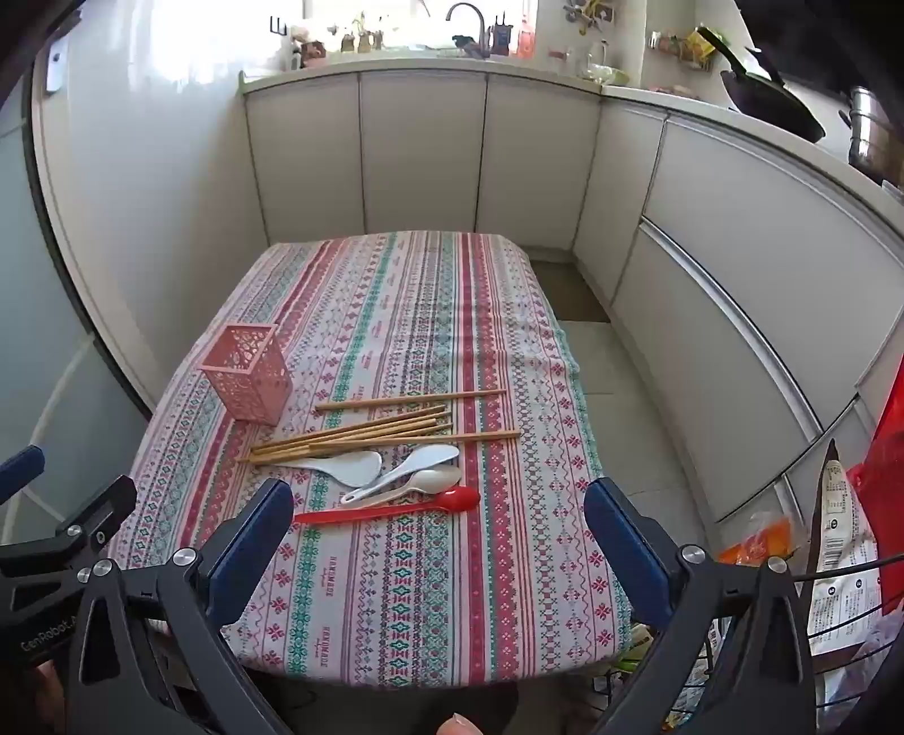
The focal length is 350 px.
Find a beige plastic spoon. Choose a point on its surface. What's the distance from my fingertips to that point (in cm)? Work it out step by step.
Where the fingertips would meet: at (444, 477), depth ≈ 12.9 cm
Beige plastic spoon: at (434, 480), depth ≈ 34.3 cm
Ahead = object depth - fingertip depth = 34.3 - 12.9 = 21.4 cm
Right of the fingertips ≈ -0.8 cm
Down from the fingertips ≈ 6.4 cm
Distance = √(ahead² + right² + down²) = √(21.4² + (-0.8)² + 6.4²) = 22.4 cm
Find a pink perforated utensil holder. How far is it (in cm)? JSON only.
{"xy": [243, 355], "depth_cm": 39.6}
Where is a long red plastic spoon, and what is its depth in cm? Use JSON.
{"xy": [459, 498], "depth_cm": 33.5}
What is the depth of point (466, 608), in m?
0.27
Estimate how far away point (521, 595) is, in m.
0.28
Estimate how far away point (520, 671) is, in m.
0.23
